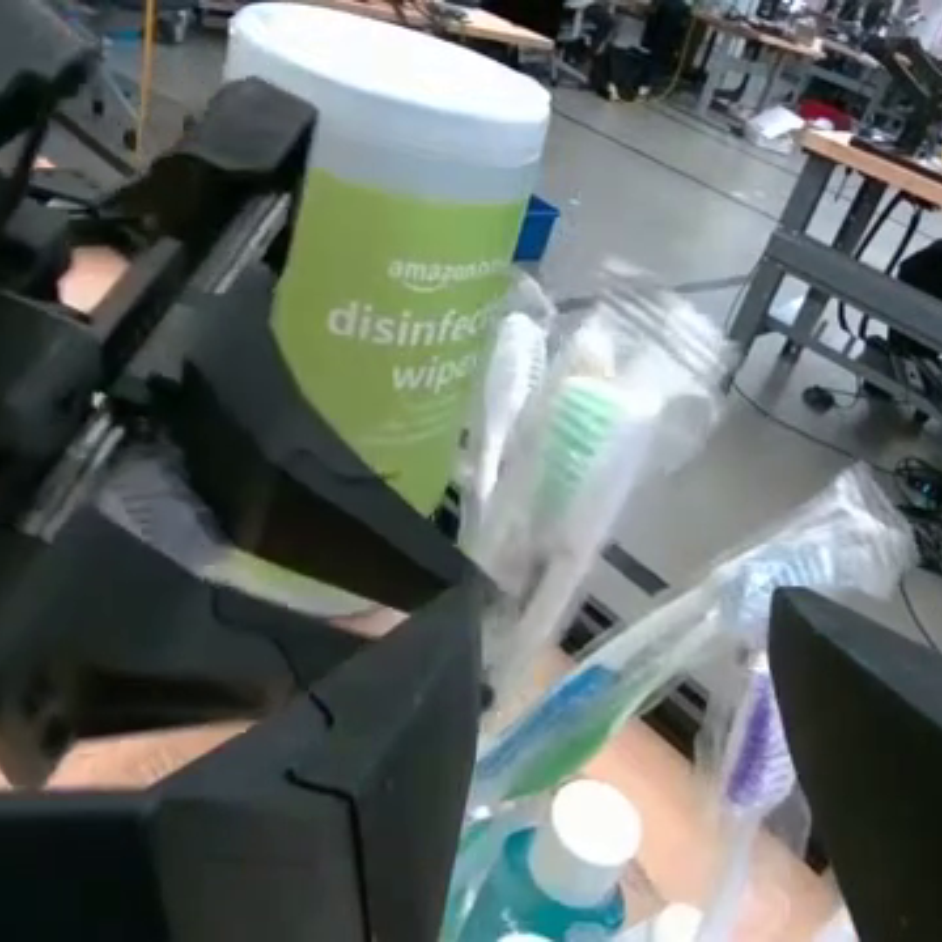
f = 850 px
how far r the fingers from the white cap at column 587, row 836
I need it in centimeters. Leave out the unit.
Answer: 10.1
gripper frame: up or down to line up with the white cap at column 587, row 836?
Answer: down
